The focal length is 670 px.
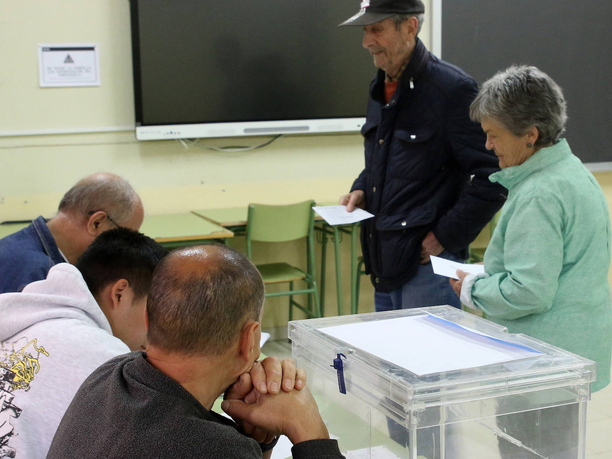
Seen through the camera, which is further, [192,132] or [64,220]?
[192,132]

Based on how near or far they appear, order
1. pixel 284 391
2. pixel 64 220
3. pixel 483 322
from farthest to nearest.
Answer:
1. pixel 64 220
2. pixel 483 322
3. pixel 284 391

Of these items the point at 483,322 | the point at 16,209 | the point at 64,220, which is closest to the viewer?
the point at 483,322

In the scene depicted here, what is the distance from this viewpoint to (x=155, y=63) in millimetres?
4110

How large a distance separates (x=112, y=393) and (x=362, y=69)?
4020mm

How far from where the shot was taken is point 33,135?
405cm

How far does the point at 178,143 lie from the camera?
4328 millimetres

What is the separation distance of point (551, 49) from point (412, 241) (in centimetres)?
333

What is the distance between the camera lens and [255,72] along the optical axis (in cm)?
435

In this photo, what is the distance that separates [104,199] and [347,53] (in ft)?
9.62

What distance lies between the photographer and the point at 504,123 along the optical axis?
1721 millimetres

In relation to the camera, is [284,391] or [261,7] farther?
[261,7]

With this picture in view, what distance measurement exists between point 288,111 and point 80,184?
2579 millimetres

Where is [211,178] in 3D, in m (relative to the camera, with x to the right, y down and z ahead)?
(-0.63, -0.34, 4.43)

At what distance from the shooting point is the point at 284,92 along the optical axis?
14.6 feet

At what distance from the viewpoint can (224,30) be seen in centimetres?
423

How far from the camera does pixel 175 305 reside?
0.89 metres

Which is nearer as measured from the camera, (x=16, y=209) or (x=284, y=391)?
(x=284, y=391)

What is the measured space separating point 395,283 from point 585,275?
2.67 ft

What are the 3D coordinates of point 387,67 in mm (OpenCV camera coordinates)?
(287, -570, 2339)

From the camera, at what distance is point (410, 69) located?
2299 millimetres

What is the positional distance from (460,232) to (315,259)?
2.43m

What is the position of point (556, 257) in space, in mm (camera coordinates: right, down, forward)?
(592, 66, 1574)
